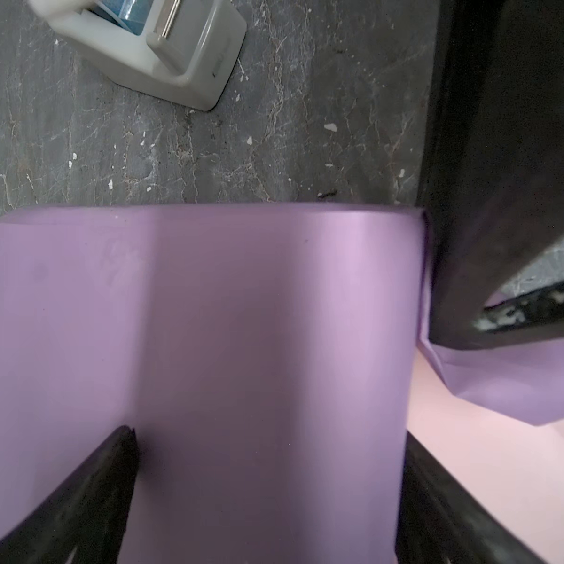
**Question:** How far left/right, up/down and in/out from the fingertips is the paper at (199, 302)?
**Answer:** Left 15 millimeters / up 43 millimeters / forward 10 millimeters

